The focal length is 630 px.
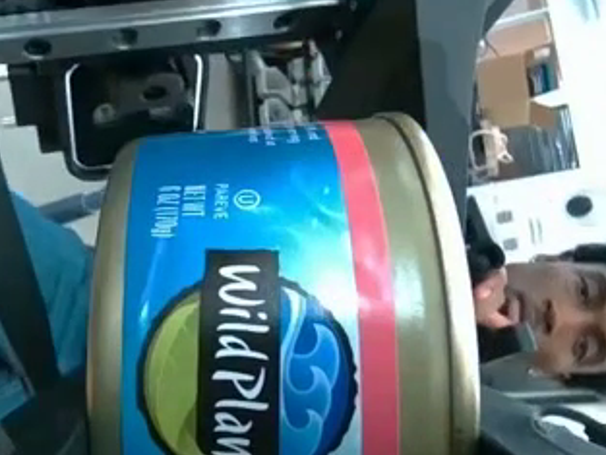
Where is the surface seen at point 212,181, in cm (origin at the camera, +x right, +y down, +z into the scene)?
(-1.2, -0.6, 8.5)

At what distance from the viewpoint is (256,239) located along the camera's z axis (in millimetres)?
78

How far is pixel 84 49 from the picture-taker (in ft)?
0.467

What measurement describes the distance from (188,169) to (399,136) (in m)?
0.030

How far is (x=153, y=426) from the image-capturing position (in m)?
0.071

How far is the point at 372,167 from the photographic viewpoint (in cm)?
8.7

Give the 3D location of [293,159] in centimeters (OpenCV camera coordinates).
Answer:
(-0.2, -0.9, 8.8)

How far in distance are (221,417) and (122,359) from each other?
0.014 meters

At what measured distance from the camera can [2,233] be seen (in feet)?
0.360

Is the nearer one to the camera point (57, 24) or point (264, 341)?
point (264, 341)

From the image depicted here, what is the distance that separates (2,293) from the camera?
109 millimetres

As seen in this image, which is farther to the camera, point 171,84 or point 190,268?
point 171,84

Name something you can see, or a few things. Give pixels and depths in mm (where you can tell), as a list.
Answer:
- person (583, 332)
- tin (285, 368): 73 mm

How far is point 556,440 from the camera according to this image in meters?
0.073

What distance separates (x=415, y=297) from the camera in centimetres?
7.7

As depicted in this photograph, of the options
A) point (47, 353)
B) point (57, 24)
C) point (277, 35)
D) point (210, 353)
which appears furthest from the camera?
point (277, 35)

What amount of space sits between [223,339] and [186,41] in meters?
0.101

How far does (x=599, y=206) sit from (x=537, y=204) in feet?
0.685
